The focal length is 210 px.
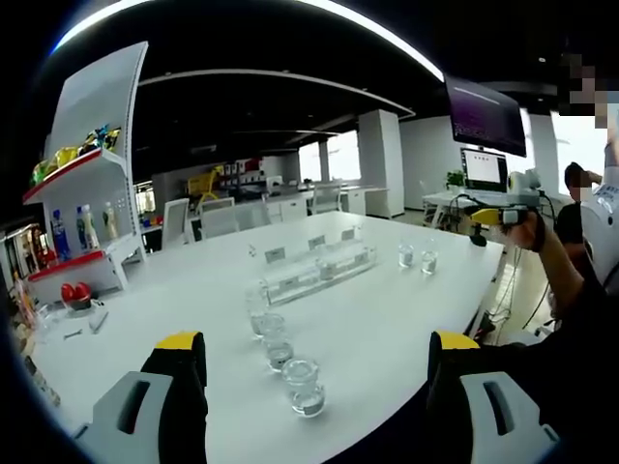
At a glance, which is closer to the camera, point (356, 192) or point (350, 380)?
point (350, 380)

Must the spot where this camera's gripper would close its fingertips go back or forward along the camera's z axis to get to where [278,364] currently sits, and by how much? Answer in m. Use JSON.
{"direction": "forward", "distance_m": 0.134}

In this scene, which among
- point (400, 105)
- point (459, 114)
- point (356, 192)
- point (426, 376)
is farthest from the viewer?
point (400, 105)

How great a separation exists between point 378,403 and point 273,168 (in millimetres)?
6034

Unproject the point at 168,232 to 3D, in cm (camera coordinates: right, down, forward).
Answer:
(-108.7, -2.8, 123.6)

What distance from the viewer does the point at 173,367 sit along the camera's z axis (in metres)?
0.059

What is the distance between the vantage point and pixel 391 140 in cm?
421.2

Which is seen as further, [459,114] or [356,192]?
[356,192]

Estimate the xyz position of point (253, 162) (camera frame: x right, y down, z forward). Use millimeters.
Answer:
(-1768, -2089, 5412)

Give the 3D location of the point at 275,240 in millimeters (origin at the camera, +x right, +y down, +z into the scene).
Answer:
(-194, 19, 967)

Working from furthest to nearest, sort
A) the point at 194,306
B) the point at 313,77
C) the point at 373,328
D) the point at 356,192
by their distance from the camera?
the point at 356,192 > the point at 313,77 > the point at 194,306 > the point at 373,328

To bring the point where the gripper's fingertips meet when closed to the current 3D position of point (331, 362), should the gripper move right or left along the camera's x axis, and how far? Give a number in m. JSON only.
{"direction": "right", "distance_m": 0.026}

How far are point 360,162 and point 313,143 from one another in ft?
5.865

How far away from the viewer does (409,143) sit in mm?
4732

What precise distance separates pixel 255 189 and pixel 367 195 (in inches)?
120.68

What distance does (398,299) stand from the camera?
0.423 m

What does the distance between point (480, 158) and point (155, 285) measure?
1.563 m

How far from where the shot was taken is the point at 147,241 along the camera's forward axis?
7.346 ft

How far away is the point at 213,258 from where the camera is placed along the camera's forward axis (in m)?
0.773

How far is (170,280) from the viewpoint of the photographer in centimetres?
57.9

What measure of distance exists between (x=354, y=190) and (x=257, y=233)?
2.563 m

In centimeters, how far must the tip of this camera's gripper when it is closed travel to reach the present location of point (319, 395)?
14.6

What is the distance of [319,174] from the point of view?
230.83 inches

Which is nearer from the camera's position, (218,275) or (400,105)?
(218,275)

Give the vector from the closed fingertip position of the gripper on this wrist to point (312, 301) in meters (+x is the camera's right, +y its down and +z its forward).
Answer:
(-0.005, 0.098, 0.331)

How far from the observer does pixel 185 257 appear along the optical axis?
80.8cm

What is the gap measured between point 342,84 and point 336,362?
3.771 m
